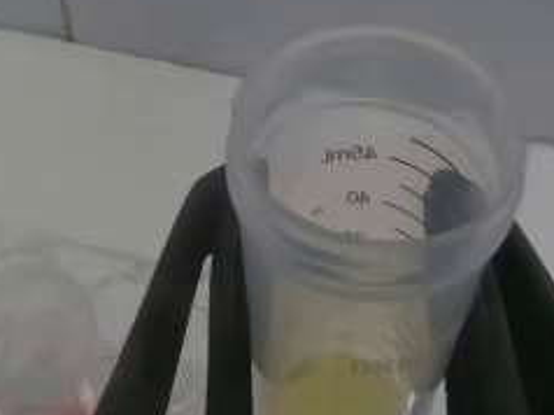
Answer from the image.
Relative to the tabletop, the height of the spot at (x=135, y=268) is 0mm.
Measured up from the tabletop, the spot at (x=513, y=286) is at 195mm.
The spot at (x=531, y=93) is 29mm above the tabletop.
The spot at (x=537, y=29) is 65mm above the tabletop.
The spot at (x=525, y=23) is 67mm above the tabletop.
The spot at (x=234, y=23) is 35mm above the tabletop.
